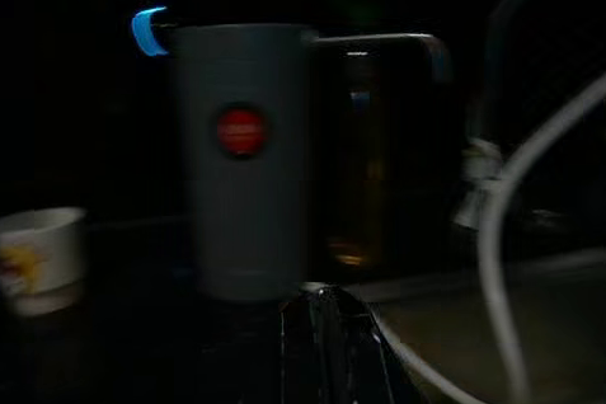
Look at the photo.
[request] Suppose the camera sits at the origin with axes x right, y up, z forward. Where, in metres, is the red badge?
[reply] (-0.032, 0.089, 0.419)
[request] Can you work out the 3D position of the small white mug relative to the camera? Please use x right, y up, z forward and give the numbers in metres.
[reply] (-0.207, -0.008, 0.434)
